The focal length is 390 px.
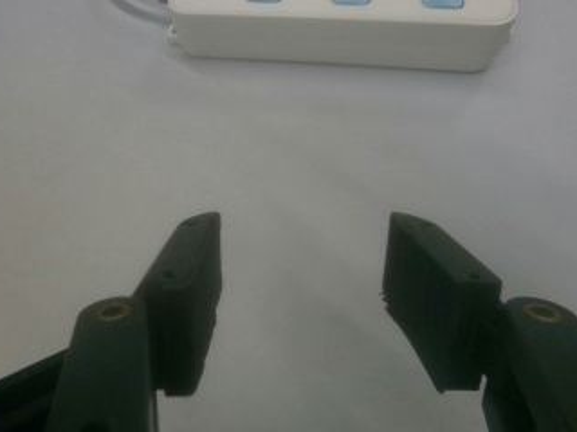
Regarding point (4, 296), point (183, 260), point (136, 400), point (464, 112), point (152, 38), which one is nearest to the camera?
point (136, 400)

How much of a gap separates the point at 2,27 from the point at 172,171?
169 millimetres

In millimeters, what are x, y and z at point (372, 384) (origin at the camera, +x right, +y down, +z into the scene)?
(29, 60, 140)

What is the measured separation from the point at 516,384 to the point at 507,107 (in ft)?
0.550

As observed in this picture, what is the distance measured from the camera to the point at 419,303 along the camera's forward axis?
0.083 m

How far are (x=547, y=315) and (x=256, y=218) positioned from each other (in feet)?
0.388

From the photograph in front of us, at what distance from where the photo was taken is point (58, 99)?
0.208 m

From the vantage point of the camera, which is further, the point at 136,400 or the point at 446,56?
the point at 446,56

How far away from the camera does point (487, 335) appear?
0.237 feet

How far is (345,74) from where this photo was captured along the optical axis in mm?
206

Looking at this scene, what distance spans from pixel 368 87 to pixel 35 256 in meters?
0.177

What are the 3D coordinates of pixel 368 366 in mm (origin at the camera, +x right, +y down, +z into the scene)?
(29, 54, 143)

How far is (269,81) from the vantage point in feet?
0.677

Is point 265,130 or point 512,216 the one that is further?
point 265,130

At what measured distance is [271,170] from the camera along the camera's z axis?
0.182 m

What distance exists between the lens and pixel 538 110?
19.1cm

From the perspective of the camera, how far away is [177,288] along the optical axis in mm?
68
